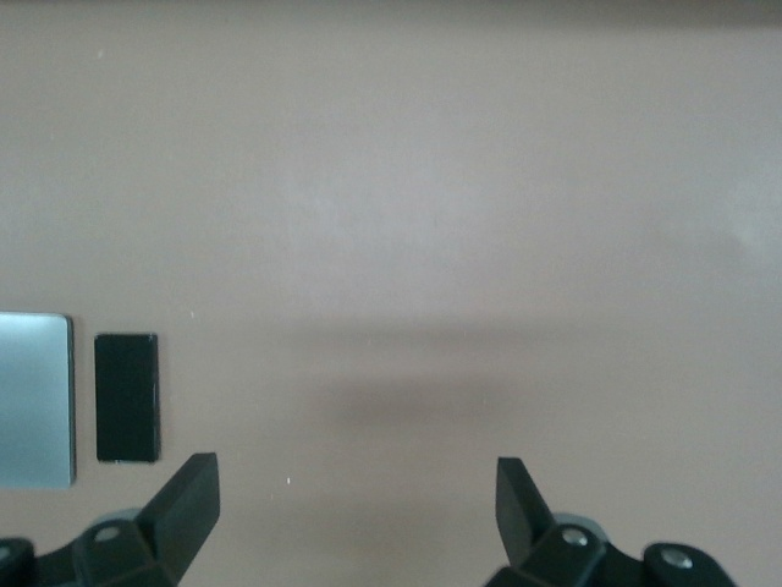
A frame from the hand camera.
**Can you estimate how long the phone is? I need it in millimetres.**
154 millimetres

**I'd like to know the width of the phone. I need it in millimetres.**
75 millimetres

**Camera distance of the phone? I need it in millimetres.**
558 millimetres

